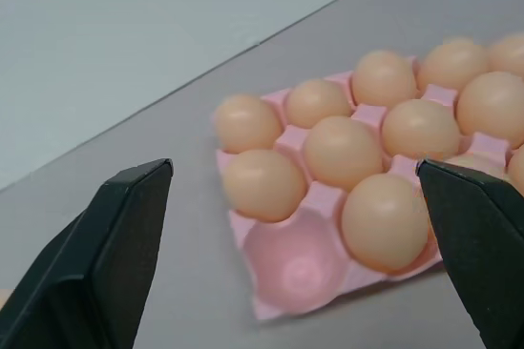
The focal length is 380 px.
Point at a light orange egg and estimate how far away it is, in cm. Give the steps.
Location: (384, 80)
Edge pixels: (351, 79), (414, 79)
Apparent span = 414 - 351 = 63 px
Actual span ~ 3.7 cm
Depth = focal length * actual span / apparent span = 380 * 3.7 / 63 = 22.3 cm
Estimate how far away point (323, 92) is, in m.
0.22
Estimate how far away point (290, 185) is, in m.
0.19
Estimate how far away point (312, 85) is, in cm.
22.0
